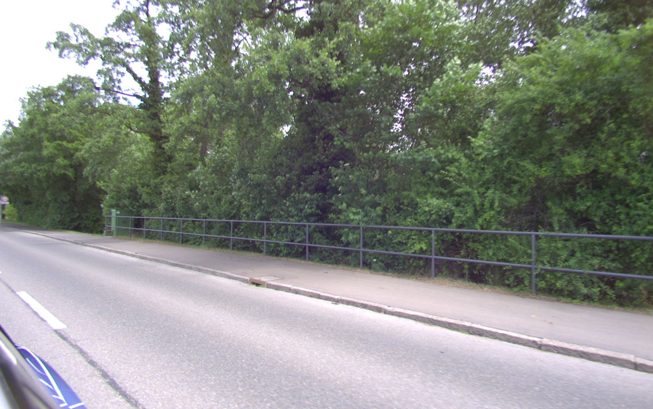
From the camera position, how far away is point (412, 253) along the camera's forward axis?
837 centimetres

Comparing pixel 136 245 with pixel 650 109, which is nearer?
pixel 650 109

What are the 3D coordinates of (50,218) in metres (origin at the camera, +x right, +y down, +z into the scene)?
(-24.11, 1.16, 29.71)

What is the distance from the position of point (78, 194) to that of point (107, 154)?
15063mm

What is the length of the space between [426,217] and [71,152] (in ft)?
94.1

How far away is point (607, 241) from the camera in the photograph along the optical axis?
236 inches

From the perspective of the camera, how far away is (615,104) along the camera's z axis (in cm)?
613

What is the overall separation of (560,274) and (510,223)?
1285 mm

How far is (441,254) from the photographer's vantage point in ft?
25.8

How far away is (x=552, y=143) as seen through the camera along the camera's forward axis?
22.3ft

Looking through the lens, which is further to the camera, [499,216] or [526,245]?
[499,216]

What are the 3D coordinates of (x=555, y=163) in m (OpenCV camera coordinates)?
(4.32, -0.75, 6.56)

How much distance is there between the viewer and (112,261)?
1104 centimetres

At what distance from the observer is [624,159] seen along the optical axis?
5.92 meters

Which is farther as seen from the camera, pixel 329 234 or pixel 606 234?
pixel 329 234

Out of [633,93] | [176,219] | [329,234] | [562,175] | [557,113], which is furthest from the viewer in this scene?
[176,219]

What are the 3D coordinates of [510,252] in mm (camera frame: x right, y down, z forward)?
(3687, 937, 6968)

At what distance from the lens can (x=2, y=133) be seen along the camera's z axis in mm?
29544

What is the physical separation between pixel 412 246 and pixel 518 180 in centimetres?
268

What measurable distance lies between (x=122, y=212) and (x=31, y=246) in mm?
5992

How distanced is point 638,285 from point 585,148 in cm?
301

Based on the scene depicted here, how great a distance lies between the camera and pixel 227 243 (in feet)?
44.6

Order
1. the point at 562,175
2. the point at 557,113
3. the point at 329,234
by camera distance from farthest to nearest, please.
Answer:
1. the point at 329,234
2. the point at 557,113
3. the point at 562,175
